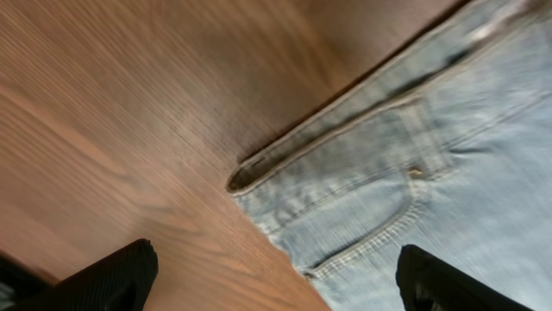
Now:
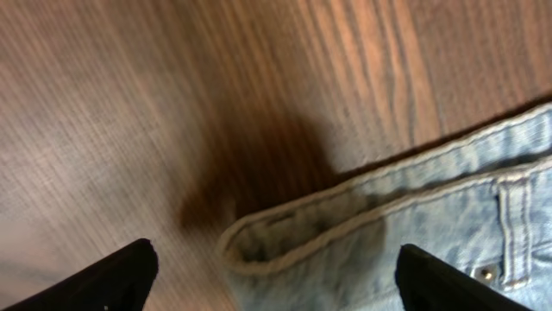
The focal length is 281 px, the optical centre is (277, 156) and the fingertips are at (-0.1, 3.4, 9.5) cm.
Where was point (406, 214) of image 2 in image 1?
[331, 144]
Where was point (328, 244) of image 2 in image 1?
[276, 173]
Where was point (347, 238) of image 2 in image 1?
[288, 166]
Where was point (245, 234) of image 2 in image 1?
[242, 173]
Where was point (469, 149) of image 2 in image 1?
[373, 85]
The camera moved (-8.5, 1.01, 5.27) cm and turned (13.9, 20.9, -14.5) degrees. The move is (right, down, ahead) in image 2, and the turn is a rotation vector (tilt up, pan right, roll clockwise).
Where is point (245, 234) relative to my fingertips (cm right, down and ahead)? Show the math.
Same point in image 1: (242, 173)
Lens distortion: small
With the camera's turn undone = (242, 173) rotated by (-13.9, -20.9, 14.5) degrees = (110, 225)
Parallax in x = 110 − 245 = -135 px
Pixels from centre = 110 − 277 = -167 px
Depth = (focal length × move right − pixels from centre × move ahead) / parallax = (281 × (-8.5) − (-167) × 5.27) / (-135) = (-2388.5 − (-880.09)) / (-135) = -1508.41 / (-135) = 11.2 cm
Right of the camera = (x − centre x) × depth / focal length = (245 − 277) × 11.2 / 281 = -1.3 cm
Down from the camera = (y − centre y) × depth / focal length = (234 − 156) × 11.2 / 281 = 3.1 cm
Offset = (right, down, depth) − fingertips = (-1.3, 3.1, 11.2) − (-0.1, 3.4, 9.5) = (-1.2, -0.3, 1.7) cm
Would the fingertips close on that exact spot? no
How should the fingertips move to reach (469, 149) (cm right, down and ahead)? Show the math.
Same point in image 1: (373, 85)
Lens distortion: small
With the camera's turn undone = (373, 85) rotated by (-13.9, -20.9, 14.5) degrees = (272, 168)
Parallax in x = 272 − 469 = -197 px
Pixels from centre = 272 − 277 = -5 px
Depth = (focal length × move right − pixels from centre × move ahead) / parallax = (281 × (-8.5) − (-5) × 5.27) / (-197) = (-2388.5 − (-26.35)) / (-197) = -2362.15 / (-197) = 12.0 cm
Right of the camera = (x − centre x) × depth / focal length = (469 − 277) × 12.0 / 281 = 8.2 cm
Down from the camera = (y − centre y) × depth / focal length = (149 − 156) × 12.0 / 281 = -0.3 cm
Offset = (right, down, depth) − fingertips = (8.2, -0.3, 12.0) − (-0.1, 3.4, 9.5) = (8.3, -3.7, 2.5) cm
Would the fingertips close on that exact spot? no
